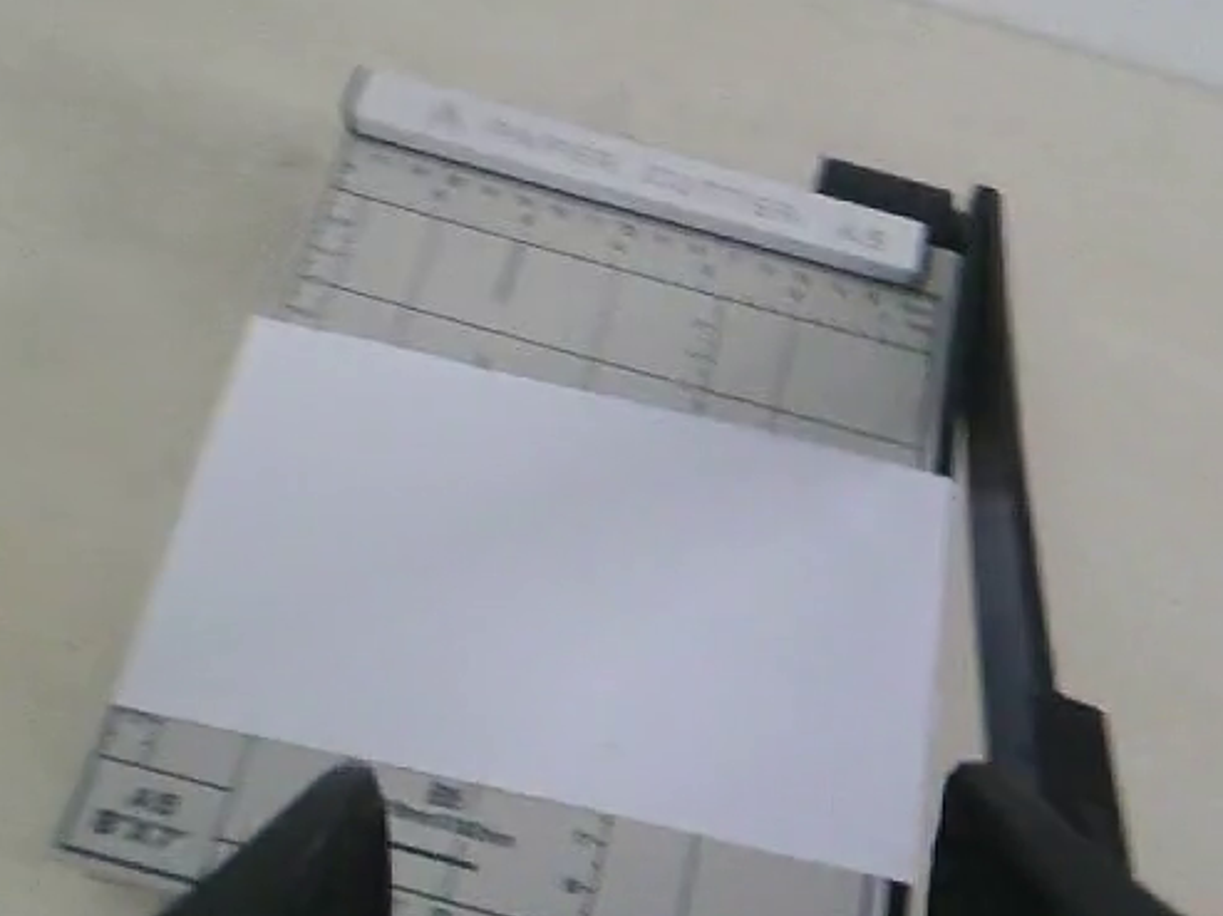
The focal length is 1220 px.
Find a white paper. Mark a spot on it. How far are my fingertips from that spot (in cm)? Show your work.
Where the fingertips would meet: at (664, 848), depth ~ 12.0 cm
White paper: at (452, 569), depth ~ 29.5 cm
Forward = object depth - fingertip depth = 29.5 - 12.0 = 17.5 cm
Right of the fingertips ~ -5.2 cm
Down from the fingertips ~ -2.1 cm
Total distance = sqrt(forward**2 + right**2 + down**2) = sqrt(17.5**2 + (-5.2)**2 + (-2.1)**2) = 18.4 cm
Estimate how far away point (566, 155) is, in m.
0.347
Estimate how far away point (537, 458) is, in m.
0.311
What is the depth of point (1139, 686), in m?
0.349
